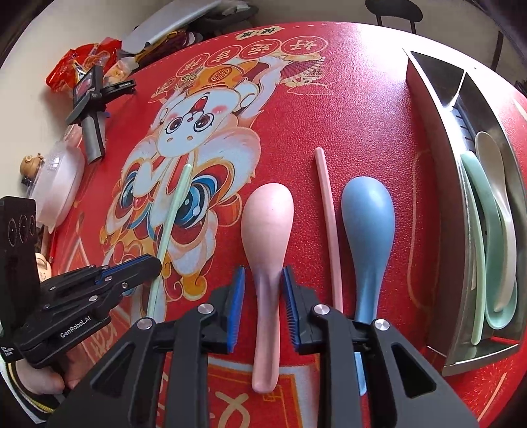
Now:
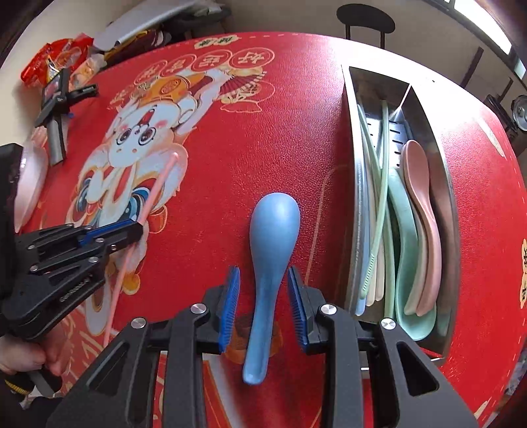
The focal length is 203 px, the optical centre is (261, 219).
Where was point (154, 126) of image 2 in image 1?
[211, 112]
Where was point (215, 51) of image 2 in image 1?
[261, 40]
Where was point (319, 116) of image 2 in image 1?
[391, 99]
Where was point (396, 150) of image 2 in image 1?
[466, 137]
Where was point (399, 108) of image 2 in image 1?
[457, 94]
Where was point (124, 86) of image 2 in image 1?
[164, 80]
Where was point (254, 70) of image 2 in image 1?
[312, 56]
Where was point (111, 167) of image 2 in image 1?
[161, 157]
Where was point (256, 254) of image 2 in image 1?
[362, 245]
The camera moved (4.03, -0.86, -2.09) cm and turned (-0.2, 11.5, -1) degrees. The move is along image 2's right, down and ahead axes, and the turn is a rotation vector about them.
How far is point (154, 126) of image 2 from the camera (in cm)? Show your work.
Match in image 1: (211, 112)
Lens distortion: too large to triangulate
Depth by eye ≈ 21.7 cm
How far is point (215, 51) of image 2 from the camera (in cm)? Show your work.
Match in image 1: (261, 40)
Lens distortion: too large to triangulate
Depth by eye ≈ 27.2 cm
